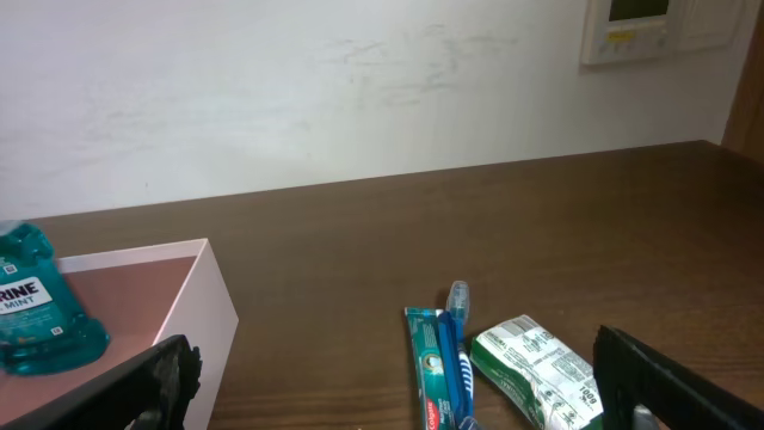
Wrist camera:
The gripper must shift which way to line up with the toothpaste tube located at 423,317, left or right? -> right
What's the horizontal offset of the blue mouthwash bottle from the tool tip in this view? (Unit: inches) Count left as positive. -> +10.4
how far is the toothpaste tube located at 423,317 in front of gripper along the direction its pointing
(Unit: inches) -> 7.5
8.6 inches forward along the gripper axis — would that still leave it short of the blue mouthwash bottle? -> No
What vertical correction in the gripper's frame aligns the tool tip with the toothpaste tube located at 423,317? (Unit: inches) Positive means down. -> +5.7
